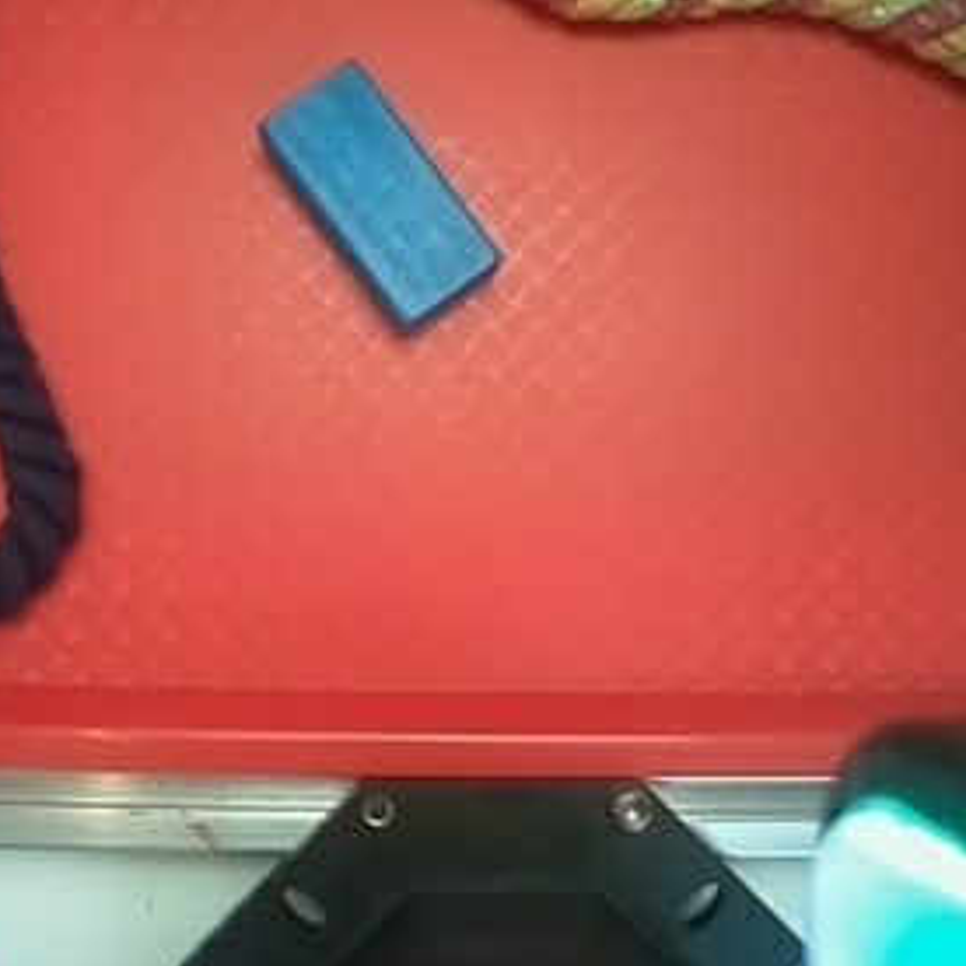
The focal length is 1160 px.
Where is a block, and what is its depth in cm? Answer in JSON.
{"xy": [337, 141], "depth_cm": 28.2}
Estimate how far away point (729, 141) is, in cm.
29.5
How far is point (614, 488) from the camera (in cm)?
28.9
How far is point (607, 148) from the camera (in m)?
0.294
